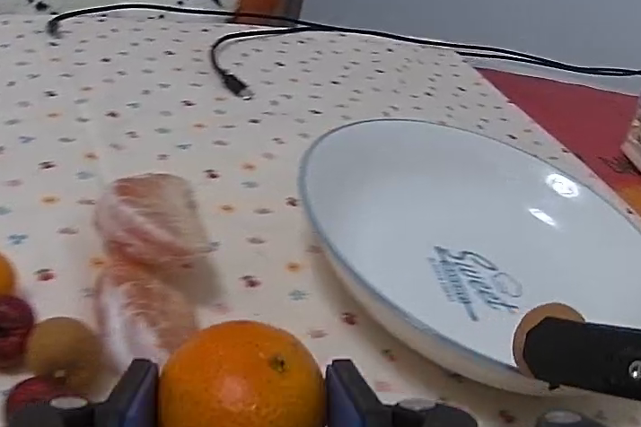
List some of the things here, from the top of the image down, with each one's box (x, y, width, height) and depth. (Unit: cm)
peeled citrus segment: [94, 173, 119, 94], 25.4 cm
peeled citrus segment: [94, 258, 104, 114], 23.0 cm
brown round fruit: [25, 317, 78, 77], 20.9 cm

